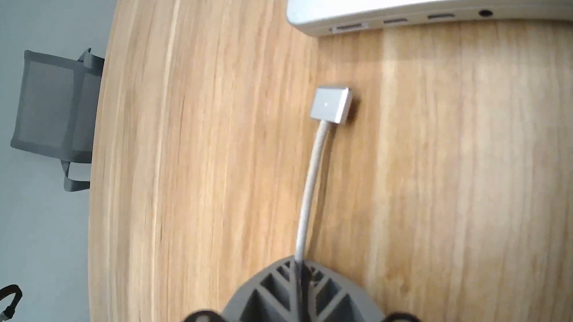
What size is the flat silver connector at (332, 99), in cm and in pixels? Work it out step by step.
Actual size ≈ 1.3 cm
Edges: (327, 121), (335, 87)
Size in pixels = √((335 − 327)² + (121 − 87)²) = 35 px
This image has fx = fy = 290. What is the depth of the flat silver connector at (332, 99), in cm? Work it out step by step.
Depth = focal length × actual size / size in pixels = 290 × 1.3 / 35 = 10.8 cm
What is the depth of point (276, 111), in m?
0.136
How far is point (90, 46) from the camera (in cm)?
136.5
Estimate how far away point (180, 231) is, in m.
0.198
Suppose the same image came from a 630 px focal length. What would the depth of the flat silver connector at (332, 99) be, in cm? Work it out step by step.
Depth = focal length × actual size / size in pixels = 630 × 1.3 / 35 = 23.4 cm
